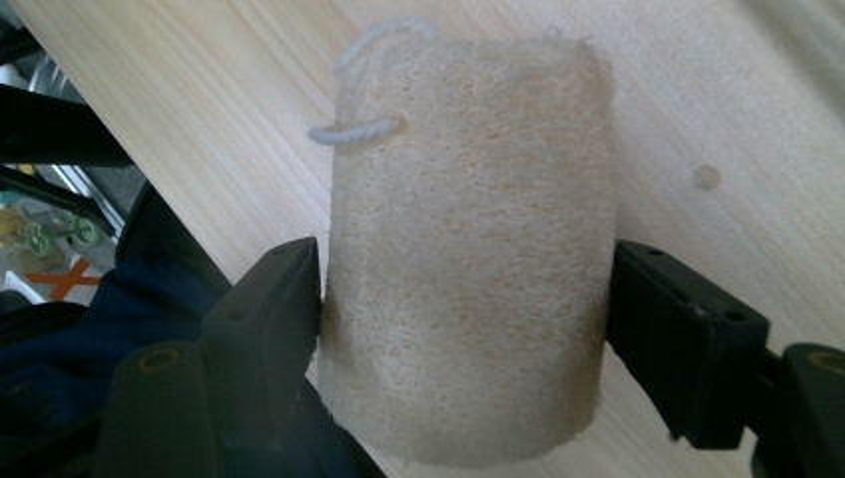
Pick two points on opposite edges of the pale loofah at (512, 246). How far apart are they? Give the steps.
Physical span ≈ 5.2 cm
Edge pixels: (329, 250), (612, 245)
Apparent span = √((612 - 329)² + (250 - 245)²) = 283 px
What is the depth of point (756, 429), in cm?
6.5
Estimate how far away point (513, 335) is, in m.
0.074
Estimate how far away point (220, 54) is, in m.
0.155
